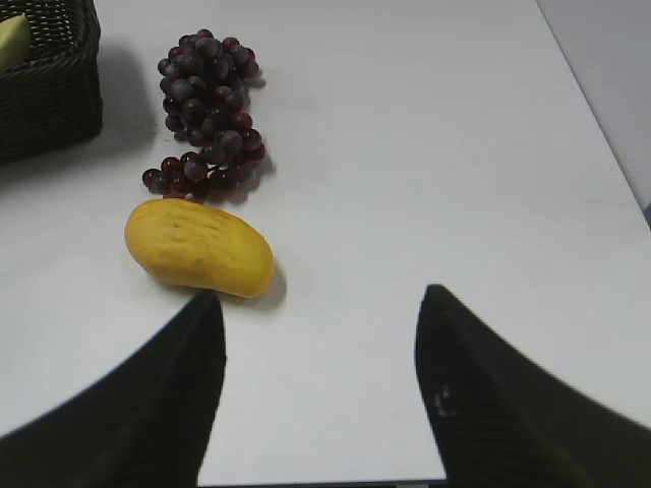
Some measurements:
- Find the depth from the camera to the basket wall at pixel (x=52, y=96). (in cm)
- 40.9 centimeters
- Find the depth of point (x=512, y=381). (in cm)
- 8.2 centimeters
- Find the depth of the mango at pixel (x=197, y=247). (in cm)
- 33.4 centimeters
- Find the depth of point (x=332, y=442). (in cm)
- 30.9 centimeters
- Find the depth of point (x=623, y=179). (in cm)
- 43.4 centimeters
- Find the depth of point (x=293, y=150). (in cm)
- 45.9 centimeters
